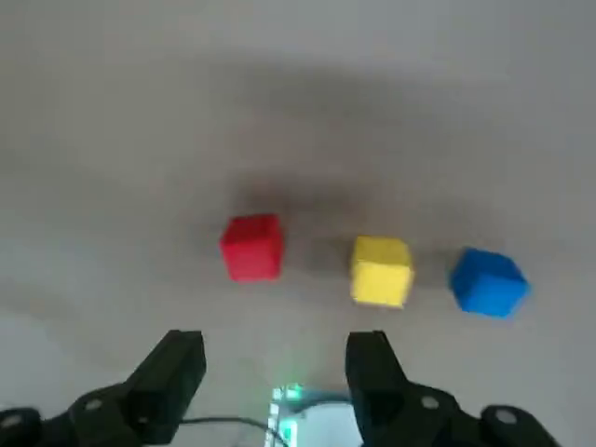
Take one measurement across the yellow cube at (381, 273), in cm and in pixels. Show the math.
Physical span: about 7.0 cm
Edges: (377, 304), (386, 237)
Span in the image = sqrt((386 - 377)^2 + (304 - 237)^2) = 68 px
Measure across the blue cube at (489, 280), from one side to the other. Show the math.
Physical span: about 6.7 cm
Edges: (482, 314), (496, 253)
Span in the image = sqrt((496 - 482)^2 + (314 - 253)^2) = 63 px
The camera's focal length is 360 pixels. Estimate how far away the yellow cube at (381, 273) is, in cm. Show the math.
Distance = focal length * physical span / span in the image = 360 * 7.0 / 68 = 37.1 cm
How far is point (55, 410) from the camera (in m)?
0.617
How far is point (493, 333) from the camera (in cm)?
45.0
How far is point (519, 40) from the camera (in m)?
0.279
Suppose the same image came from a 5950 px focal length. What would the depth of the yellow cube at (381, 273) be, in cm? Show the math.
Distance = focal length * physical span / span in the image = 5950 * 7.0 / 68 = 612.5 cm
